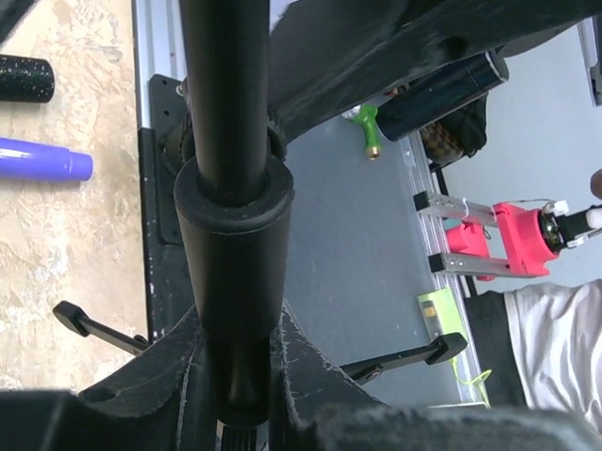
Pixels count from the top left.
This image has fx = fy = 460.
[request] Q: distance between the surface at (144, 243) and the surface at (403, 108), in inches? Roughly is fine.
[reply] 21
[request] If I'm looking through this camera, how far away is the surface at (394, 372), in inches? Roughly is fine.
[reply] 25
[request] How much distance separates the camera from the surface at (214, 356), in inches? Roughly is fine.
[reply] 4
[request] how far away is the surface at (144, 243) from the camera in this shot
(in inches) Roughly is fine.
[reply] 18
